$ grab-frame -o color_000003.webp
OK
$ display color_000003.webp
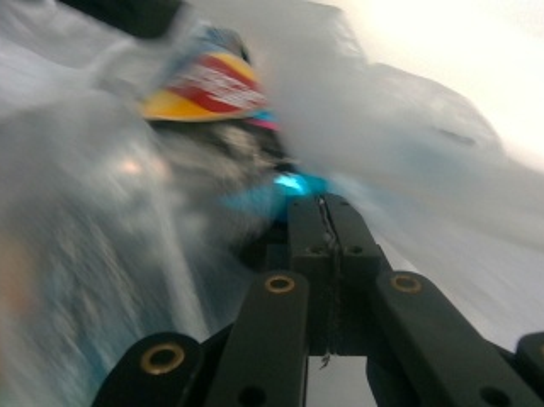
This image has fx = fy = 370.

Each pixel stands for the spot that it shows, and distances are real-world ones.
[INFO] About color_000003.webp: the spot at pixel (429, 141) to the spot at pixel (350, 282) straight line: 6.1 inches
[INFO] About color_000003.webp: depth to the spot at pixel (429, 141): 8.2 inches
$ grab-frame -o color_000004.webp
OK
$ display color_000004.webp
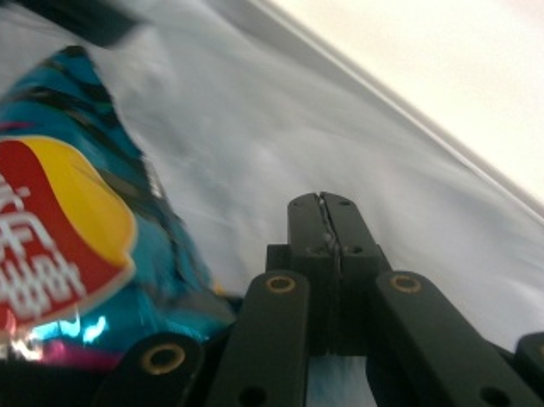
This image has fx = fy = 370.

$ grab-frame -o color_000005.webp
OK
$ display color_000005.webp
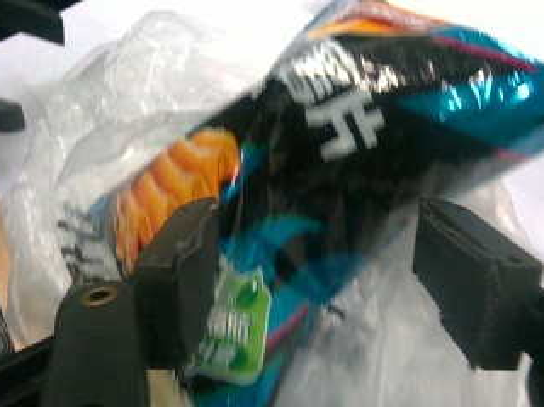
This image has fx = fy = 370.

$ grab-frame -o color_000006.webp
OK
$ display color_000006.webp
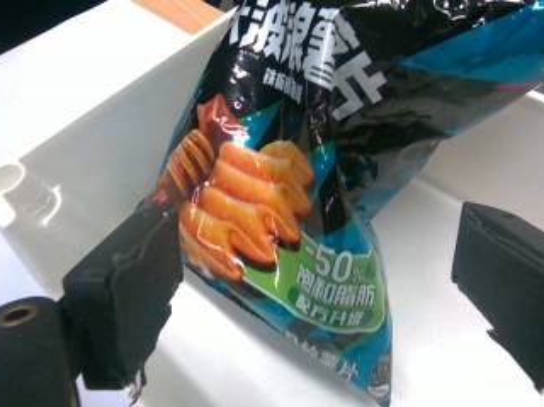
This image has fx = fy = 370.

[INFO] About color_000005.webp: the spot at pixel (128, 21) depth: 15.0 inches
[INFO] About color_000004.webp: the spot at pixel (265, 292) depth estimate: 2.7 inches
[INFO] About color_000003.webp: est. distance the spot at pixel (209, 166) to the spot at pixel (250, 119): 1.2 inches
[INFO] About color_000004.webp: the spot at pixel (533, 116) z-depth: 7.0 inches
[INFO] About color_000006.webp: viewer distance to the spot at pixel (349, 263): 5.3 inches
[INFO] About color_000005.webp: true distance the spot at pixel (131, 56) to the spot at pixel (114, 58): 0.5 inches
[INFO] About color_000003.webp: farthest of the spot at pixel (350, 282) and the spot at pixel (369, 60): the spot at pixel (369, 60)
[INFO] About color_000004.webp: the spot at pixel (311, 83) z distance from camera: 7.0 inches
